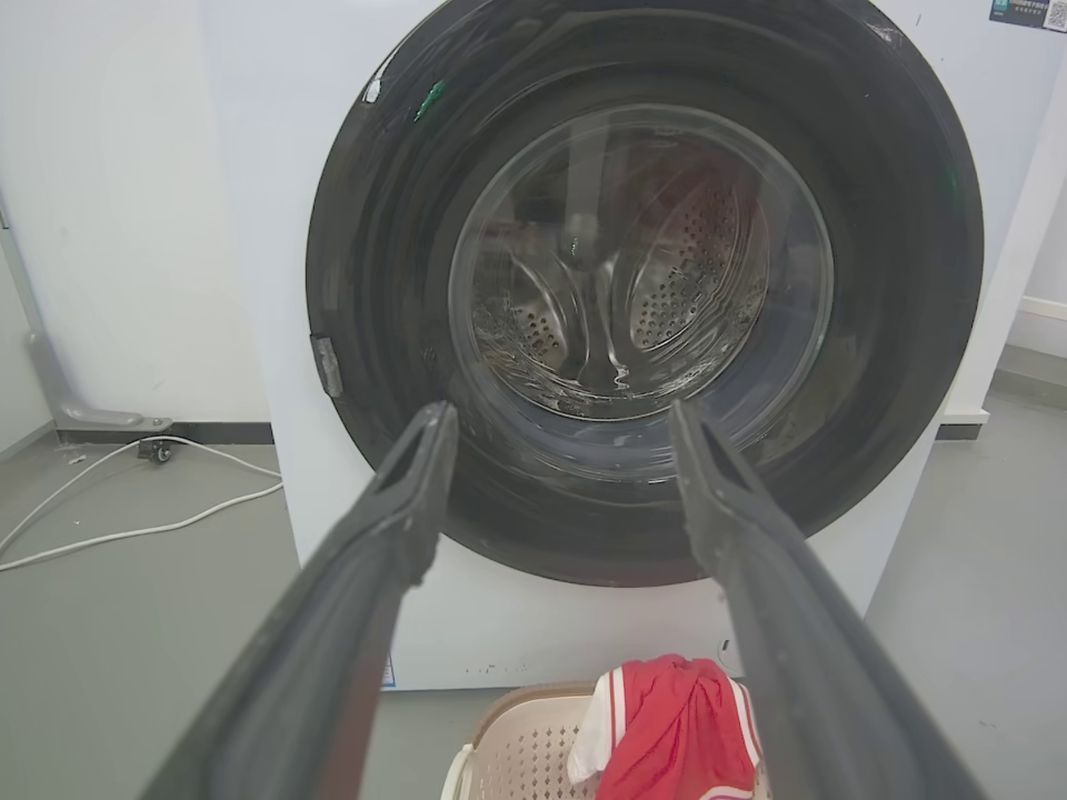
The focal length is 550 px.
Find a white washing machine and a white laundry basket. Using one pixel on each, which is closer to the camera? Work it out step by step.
White washing machine: at (605, 207), depth ≈ 43.8 cm
White laundry basket: at (511, 765), depth ≈ 49.1 cm
Compare the depths: 43.8 < 49.1
Closer to the camera: white washing machine
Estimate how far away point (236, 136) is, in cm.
36.3
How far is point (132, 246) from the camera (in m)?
0.928
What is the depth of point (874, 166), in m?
0.363
